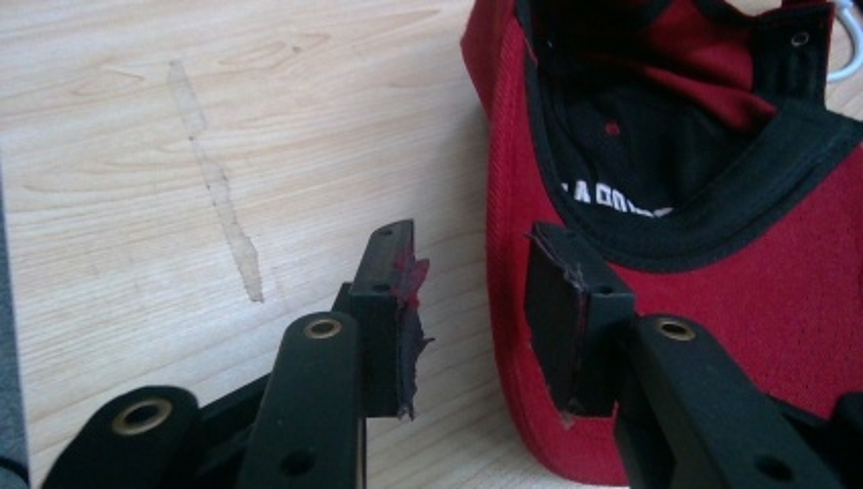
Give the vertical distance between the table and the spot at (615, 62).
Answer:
around 0.9 inches
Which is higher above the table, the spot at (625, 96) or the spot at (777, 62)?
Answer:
the spot at (777, 62)
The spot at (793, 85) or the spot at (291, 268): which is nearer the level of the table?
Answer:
the spot at (291, 268)
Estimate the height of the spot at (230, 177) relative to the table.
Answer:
around 0.0 inches
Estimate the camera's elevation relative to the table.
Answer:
around 6.6 inches
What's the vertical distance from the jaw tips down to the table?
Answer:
around 2.8 inches
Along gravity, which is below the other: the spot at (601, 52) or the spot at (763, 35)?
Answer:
the spot at (601, 52)
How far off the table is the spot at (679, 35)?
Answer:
around 1.7 inches
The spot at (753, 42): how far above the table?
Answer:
around 1.8 inches
